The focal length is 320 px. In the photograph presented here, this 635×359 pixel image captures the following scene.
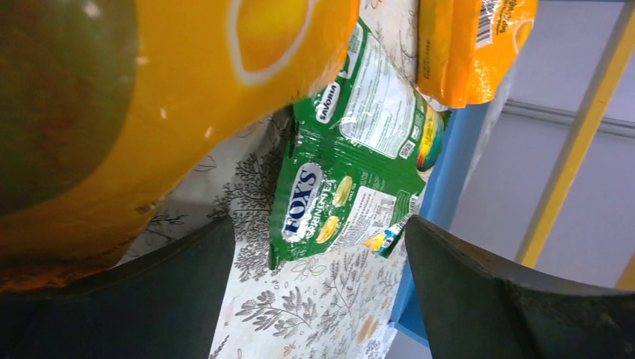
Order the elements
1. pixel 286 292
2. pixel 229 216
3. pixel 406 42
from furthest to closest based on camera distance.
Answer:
pixel 406 42, pixel 286 292, pixel 229 216

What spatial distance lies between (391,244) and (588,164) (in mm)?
714

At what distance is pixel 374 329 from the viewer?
0.45 metres

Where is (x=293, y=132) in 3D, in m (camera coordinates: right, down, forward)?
(-0.013, -0.025, 0.159)

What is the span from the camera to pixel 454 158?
1.459 feet

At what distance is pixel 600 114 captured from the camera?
0.31 m

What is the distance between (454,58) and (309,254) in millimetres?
174

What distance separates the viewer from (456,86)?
0.25 metres

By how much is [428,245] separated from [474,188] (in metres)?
0.72

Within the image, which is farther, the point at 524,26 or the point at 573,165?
the point at 573,165

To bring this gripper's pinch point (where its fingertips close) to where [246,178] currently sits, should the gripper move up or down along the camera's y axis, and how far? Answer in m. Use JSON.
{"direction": "up", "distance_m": 0.021}

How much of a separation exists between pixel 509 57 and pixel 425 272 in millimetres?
205

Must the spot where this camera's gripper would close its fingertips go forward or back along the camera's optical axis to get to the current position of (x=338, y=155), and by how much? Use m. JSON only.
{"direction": "forward", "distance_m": 0.022}

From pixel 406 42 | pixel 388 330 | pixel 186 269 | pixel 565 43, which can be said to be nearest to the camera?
pixel 186 269

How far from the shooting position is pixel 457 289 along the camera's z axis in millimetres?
92

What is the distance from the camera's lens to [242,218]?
15.7cm

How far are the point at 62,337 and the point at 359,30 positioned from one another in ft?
0.54

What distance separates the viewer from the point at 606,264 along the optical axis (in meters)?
0.62

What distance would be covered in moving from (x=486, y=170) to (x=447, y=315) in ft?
2.52

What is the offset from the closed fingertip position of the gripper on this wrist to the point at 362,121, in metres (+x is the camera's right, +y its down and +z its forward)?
(0.023, -0.052, 0.027)

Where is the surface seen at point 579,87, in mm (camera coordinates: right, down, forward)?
(574, -213, 708)

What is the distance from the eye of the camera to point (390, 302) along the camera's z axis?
47.4 centimetres

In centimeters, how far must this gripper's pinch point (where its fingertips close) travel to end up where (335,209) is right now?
3.3

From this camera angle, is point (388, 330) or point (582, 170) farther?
point (582, 170)

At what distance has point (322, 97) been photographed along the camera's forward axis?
0.516 ft

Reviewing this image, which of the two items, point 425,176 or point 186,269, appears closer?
point 186,269

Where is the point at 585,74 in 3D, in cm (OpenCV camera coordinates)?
(56.3, -23.2, 68.1)
